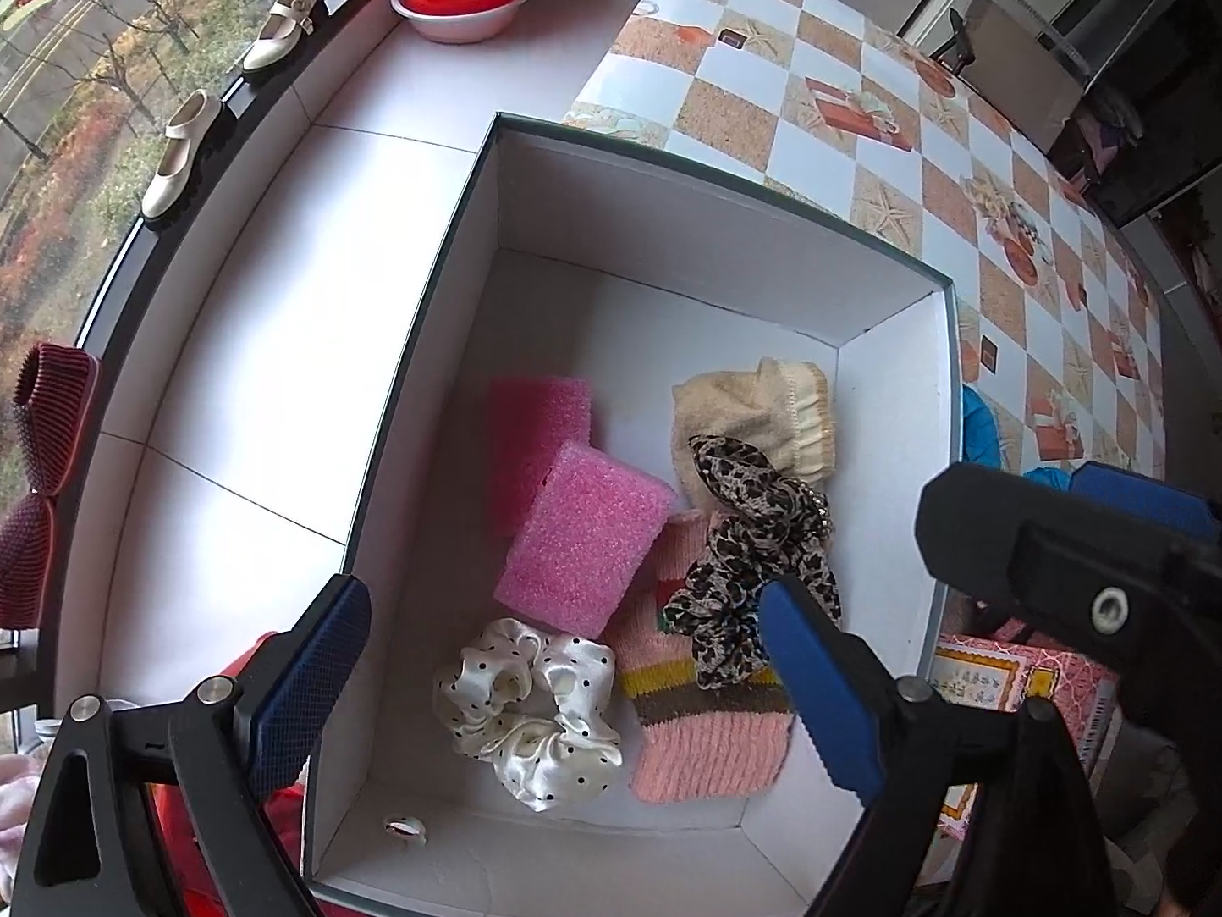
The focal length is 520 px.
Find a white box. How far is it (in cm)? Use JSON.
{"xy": [625, 267], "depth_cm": 24.8}
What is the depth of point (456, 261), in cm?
16.8
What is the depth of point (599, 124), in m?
0.28
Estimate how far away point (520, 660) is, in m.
0.18
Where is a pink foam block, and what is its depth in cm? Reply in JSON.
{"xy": [597, 516], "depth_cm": 19.1}
